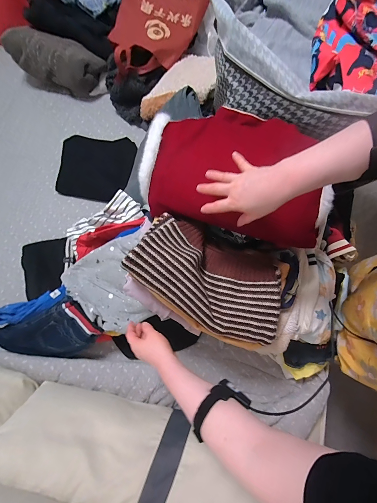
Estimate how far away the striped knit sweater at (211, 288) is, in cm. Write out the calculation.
Endpoints: (125, 256), (279, 319)
Actual size ≈ 36.3 cm
Apparent size = √((279 − 125)² + (319 − 256)²) = 166 px
Focal length ≈ 240 px
Depth = focal length × actual size ÷ apparent size = 240 × 36.3 ÷ 166 = 52.5 cm
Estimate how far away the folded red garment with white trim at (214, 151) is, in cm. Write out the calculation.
Endpoints: (143, 151), (332, 197)
Actual size ≈ 40.6 cm
Apparent size = √((332 − 143)² + (197 − 151)²) = 195 px
Depth = focal length × actual size ÷ apparent size = 240 × 40.6 ÷ 195 = 50.0 cm
